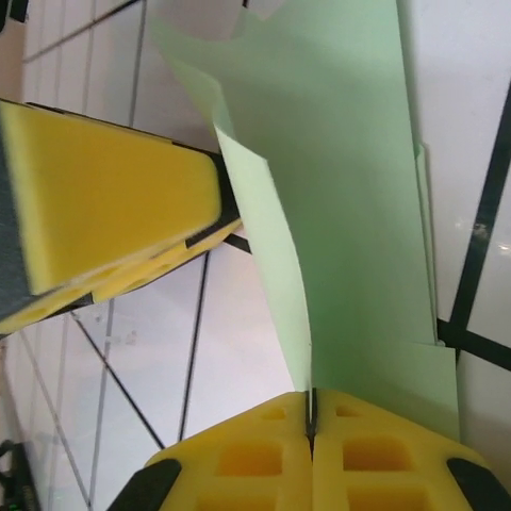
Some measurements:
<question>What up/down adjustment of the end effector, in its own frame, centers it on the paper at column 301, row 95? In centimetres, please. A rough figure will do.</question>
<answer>For the arm to point straight at the paper at column 301, row 95, its up/down shift in gripper coordinates is 6 cm up.</answer>
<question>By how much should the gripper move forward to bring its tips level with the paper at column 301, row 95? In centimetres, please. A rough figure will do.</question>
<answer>The forward distance from the fingertips along the gripper's pointing direction to the paper at column 301, row 95 is 6 cm.</answer>
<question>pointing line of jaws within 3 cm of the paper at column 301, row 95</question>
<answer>No</answer>
